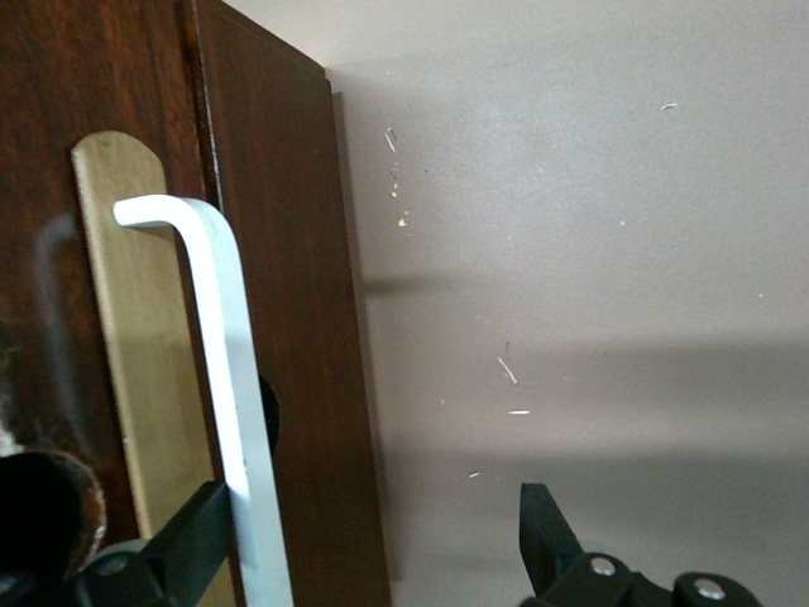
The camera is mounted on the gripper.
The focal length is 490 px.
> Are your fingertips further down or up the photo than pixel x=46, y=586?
The fingertips are further up in the photo.
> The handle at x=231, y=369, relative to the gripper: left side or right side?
Should be left.
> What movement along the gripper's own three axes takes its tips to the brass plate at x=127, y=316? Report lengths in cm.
Move 7.1 centimetres to the left, 6.2 centimetres up and 1.9 centimetres back.
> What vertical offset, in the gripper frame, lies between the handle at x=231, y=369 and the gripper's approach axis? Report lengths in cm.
The handle at x=231, y=369 is 4.7 centimetres up.
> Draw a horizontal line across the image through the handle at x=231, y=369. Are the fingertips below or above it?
The fingertips appear below the handle at x=231, y=369 in the image.
